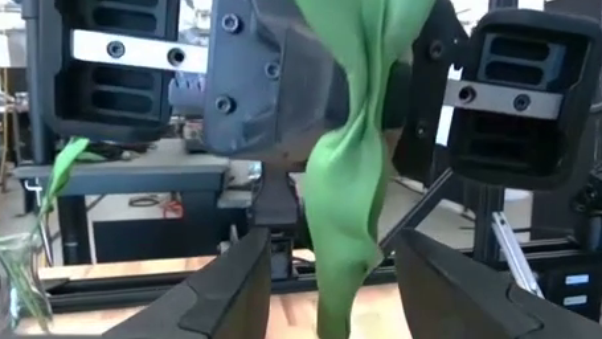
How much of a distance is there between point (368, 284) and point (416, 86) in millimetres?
592

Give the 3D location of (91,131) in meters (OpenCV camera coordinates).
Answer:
(-0.073, -0.013, 0.149)

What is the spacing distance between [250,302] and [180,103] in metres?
0.092

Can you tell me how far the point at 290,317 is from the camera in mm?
586

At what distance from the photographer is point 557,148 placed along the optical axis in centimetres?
15.5

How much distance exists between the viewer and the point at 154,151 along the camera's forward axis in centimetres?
113.1

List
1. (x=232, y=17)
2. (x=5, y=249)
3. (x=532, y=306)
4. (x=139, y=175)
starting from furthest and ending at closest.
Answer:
(x=139, y=175)
(x=5, y=249)
(x=232, y=17)
(x=532, y=306)

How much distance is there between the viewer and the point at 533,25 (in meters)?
0.143

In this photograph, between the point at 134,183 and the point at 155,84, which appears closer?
the point at 155,84

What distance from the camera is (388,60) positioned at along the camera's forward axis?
0.244 feet

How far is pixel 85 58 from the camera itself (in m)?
0.139

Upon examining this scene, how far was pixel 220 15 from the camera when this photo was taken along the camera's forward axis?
4.99 inches

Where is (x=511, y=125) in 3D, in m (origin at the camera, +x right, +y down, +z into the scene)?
(0.080, -0.017, 0.164)

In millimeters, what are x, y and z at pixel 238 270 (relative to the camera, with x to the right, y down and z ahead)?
(-12, 19, 79)

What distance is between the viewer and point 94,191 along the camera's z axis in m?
0.916

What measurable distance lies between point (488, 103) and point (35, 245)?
50.8 cm

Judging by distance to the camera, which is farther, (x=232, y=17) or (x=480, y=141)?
(x=480, y=141)

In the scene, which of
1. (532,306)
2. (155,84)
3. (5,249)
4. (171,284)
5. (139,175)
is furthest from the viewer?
(139,175)

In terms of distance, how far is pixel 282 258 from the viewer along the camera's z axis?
0.664 metres

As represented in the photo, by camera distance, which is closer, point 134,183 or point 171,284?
point 171,284

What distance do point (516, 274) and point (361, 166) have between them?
691 millimetres

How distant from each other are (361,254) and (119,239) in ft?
4.800
